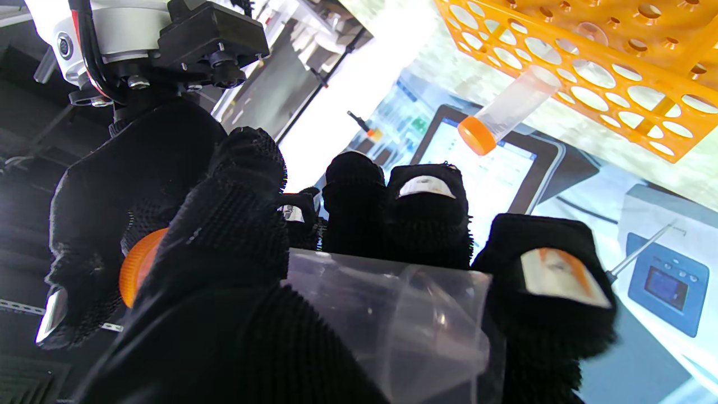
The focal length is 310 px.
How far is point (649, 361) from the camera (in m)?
0.43
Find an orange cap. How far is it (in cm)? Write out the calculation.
Location: (474, 132)
Endpoints: (463, 120), (490, 151)
Span in the image = √((490 − 463)² + (151 − 120)²) = 41 px
Actual span ≈ 3.4 cm
Depth = focal length × actual span / span in the image = 310 × 3.4 / 41 = 25.7 cm
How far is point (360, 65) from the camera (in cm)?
130.3
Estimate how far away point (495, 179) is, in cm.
73.3
